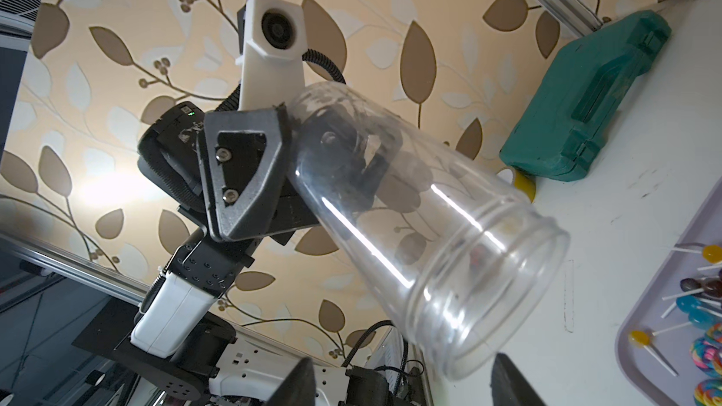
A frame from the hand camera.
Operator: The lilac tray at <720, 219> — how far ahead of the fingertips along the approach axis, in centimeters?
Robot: 16.4
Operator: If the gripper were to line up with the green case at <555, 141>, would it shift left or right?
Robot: right
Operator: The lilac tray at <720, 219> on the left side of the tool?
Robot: nope
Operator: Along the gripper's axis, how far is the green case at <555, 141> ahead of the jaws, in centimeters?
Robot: 37.2
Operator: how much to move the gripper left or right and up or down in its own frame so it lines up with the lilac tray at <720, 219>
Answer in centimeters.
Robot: 28.2 right, 3.5 down
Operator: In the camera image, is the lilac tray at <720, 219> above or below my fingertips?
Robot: above
